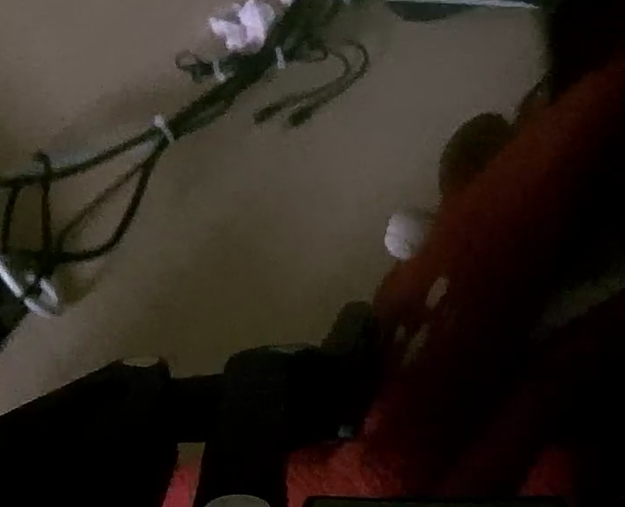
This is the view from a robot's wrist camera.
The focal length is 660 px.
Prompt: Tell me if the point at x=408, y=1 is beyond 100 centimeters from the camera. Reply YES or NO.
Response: NO

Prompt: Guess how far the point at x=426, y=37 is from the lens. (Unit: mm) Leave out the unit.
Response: 465

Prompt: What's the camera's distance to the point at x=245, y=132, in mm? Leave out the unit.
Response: 467

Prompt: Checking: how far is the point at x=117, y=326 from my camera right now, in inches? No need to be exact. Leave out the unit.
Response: 15

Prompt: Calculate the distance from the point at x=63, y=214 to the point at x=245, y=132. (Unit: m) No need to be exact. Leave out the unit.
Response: 0.14

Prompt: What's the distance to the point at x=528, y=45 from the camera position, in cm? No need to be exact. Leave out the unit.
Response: 40

